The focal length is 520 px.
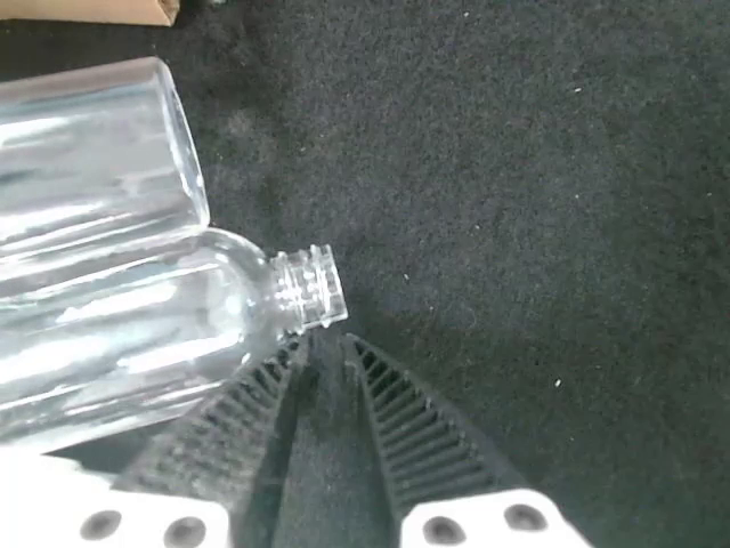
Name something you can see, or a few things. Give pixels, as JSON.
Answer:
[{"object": "bare-necked bottle", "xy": [127, 331]}]

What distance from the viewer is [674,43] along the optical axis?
0.498 ft

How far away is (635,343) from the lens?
0.15 metres

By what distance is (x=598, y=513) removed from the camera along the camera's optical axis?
14.3 cm

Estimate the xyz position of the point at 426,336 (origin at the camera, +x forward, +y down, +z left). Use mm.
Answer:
(146, 19, -19)

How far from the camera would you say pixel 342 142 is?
0.15 metres

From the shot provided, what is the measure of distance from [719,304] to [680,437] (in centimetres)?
3.9

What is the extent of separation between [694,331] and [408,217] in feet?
0.28

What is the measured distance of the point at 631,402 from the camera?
0.475 feet

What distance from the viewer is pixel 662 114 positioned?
15.0 centimetres

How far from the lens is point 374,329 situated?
0.488 ft

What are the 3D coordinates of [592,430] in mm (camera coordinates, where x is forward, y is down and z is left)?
(145, 45, -65)

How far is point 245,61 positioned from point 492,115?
75 mm

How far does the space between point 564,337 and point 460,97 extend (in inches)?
2.97

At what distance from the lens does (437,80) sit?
154 mm
